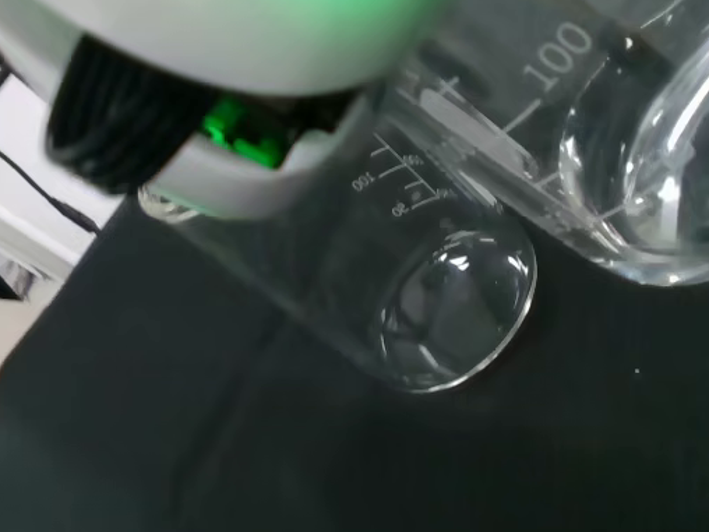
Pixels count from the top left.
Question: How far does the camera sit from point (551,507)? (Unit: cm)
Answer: approximately 20.3 centimeters

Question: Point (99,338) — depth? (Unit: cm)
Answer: approximately 43.4 centimeters

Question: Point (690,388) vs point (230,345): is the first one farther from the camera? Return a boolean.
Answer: false

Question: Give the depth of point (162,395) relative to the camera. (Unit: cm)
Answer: approximately 35.8 centimeters

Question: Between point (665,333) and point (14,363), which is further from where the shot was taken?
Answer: point (14,363)

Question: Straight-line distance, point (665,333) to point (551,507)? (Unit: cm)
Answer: approximately 5.0 centimeters

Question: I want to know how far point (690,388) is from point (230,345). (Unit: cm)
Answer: approximately 19.3 centimeters

